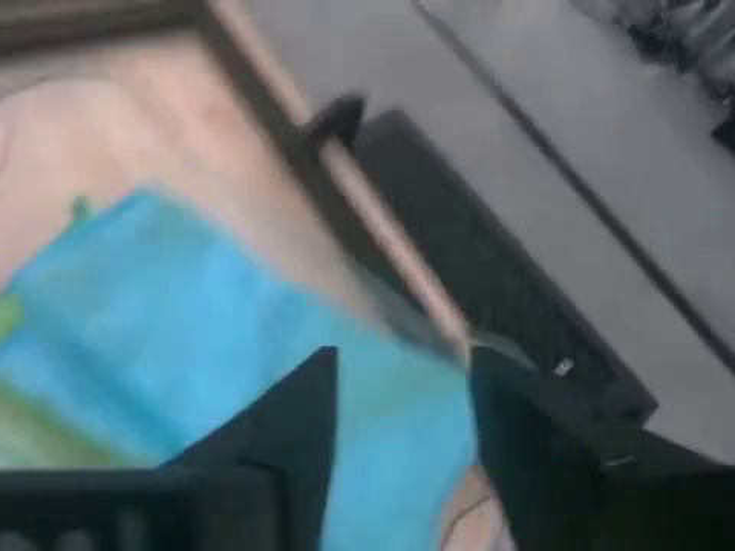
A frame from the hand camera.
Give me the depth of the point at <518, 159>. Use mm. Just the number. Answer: 1527
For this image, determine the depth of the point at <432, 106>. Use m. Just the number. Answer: 1.515
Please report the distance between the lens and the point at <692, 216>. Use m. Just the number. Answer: 1.605
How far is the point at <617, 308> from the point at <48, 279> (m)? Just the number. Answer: 1.428
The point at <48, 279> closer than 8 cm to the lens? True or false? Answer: false
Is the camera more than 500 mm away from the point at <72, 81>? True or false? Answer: false
